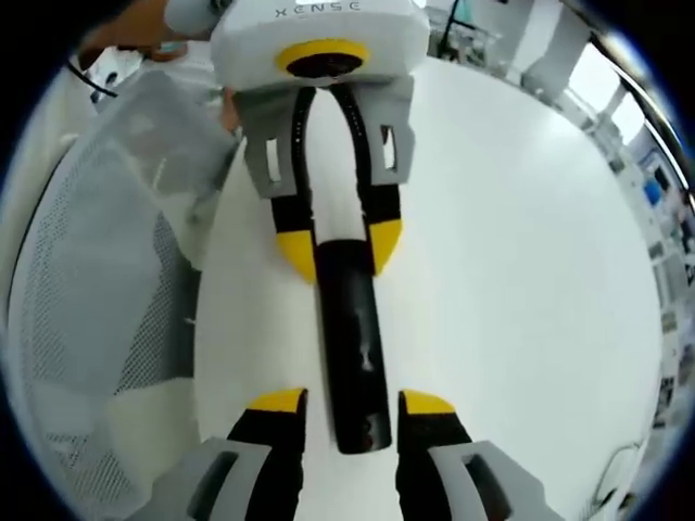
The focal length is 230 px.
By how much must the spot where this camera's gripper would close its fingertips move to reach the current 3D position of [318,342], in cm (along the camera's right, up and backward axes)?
(-3.3, 1.0, -2.8)

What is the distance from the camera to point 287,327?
15.8cm

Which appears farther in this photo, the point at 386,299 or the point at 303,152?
the point at 386,299

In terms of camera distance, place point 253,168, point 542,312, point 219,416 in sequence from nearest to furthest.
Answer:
point 253,168, point 219,416, point 542,312

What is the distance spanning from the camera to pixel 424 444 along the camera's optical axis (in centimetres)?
5.7

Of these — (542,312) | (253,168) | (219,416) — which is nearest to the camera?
(253,168)

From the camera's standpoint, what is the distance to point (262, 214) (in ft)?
0.62

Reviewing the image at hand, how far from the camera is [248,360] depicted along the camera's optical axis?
0.15 meters

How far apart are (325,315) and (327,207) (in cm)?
9.4

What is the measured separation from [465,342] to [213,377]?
197mm

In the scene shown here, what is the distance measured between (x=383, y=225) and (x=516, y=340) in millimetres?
154

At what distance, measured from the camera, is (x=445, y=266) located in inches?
6.99

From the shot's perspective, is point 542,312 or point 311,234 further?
point 542,312

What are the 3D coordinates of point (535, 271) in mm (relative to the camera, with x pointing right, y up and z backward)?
(192, 7, -180)

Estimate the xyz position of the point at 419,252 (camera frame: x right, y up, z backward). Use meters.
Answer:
(0.057, 0.021, -0.180)

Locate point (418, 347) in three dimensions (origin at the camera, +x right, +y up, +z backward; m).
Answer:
(0.050, -0.050, -0.156)

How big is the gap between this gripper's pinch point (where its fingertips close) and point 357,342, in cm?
2.1

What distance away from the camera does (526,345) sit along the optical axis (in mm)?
156

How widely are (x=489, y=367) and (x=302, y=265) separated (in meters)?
0.17

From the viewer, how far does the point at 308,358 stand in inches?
5.97

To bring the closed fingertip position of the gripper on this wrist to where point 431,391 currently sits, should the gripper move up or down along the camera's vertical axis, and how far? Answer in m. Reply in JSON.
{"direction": "down", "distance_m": 0.027}

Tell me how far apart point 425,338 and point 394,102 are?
0.506 ft

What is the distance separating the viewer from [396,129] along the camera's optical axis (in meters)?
0.10

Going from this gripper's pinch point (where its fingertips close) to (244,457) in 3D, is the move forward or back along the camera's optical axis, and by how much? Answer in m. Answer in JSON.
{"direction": "back", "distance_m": 0.082}

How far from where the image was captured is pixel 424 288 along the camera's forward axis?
17.1 cm

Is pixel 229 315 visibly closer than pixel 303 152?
No

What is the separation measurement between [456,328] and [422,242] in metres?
0.07
